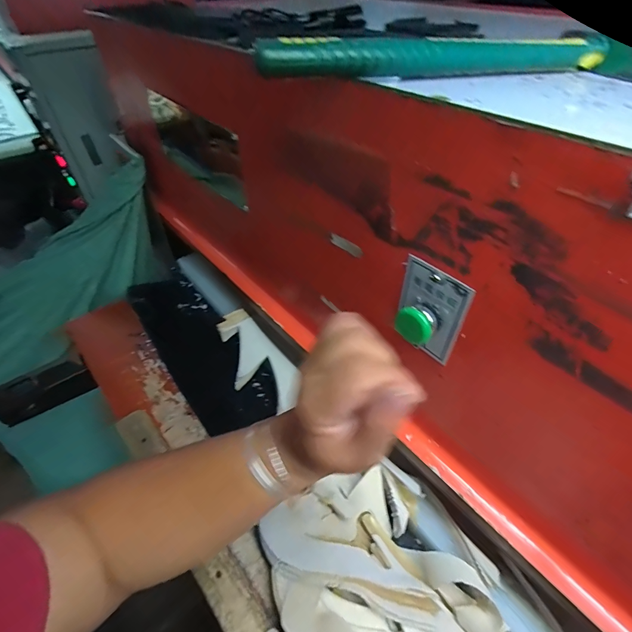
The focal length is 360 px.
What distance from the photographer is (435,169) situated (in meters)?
0.24

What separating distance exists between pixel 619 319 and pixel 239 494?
0.27 metres

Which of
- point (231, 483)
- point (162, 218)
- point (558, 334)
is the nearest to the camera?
point (558, 334)

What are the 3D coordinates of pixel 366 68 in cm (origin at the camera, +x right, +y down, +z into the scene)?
(3.6, -17.7, 25.6)

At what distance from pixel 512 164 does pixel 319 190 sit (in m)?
0.32

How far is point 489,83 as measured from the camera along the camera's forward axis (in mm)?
280

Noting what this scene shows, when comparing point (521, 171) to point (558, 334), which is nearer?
point (521, 171)

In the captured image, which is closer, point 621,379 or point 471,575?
point 621,379

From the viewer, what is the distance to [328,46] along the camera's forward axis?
24.9cm

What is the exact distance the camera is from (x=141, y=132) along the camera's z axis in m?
0.78

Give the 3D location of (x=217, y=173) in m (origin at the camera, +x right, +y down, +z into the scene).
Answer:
(-0.243, -0.354, 0.886)

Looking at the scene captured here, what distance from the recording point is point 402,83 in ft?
0.86

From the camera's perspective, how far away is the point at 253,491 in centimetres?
26.8

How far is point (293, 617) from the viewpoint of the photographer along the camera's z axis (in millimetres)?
337

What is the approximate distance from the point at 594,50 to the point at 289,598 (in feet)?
1.79

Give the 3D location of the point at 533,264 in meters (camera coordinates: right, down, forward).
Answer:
(0.135, -0.032, 0.224)

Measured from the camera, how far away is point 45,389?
0.61m

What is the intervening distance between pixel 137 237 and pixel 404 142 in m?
0.67

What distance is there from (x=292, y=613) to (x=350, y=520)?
116mm

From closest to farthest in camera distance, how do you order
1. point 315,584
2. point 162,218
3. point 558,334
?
point 558,334 < point 315,584 < point 162,218

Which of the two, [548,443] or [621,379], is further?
[548,443]

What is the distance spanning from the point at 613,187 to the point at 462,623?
42.3 centimetres

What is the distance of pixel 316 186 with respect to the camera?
19.08 inches
